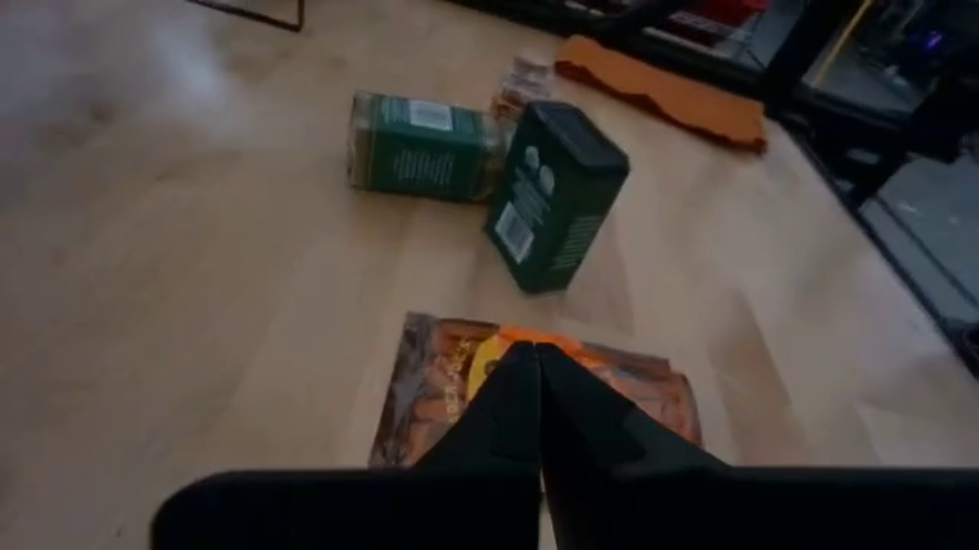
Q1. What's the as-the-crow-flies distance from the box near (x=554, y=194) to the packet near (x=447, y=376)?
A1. 9.5 centimeters

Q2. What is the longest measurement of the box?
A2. 9.2 centimeters

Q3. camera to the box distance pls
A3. 22.9 centimeters

